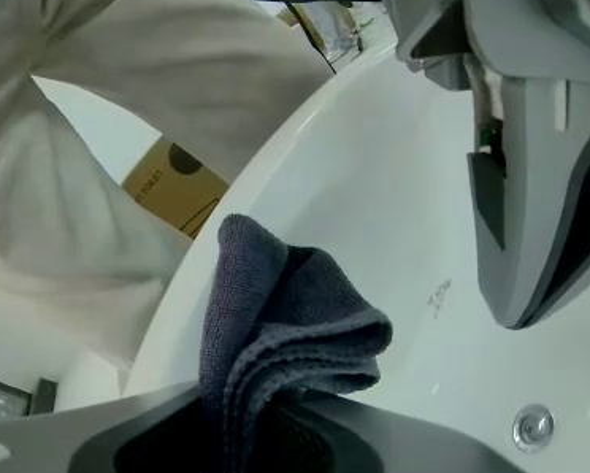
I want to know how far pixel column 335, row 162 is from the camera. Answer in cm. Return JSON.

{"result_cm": 16.2}

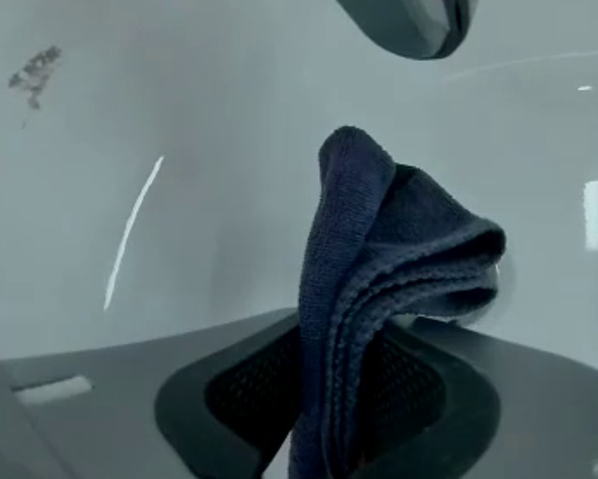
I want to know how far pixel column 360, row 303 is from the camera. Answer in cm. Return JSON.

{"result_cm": 9.3}

